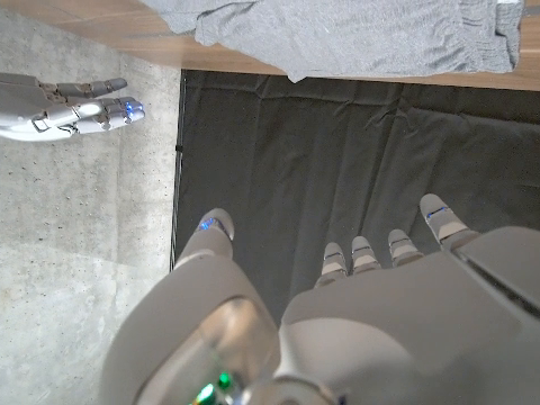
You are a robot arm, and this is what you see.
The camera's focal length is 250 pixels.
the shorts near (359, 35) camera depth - 349 millimeters
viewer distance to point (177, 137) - 1060 millimeters
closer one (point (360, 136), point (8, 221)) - Point (360, 136)
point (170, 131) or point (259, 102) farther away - Point (170, 131)
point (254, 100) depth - 782 millimeters
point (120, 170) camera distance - 1037 millimeters
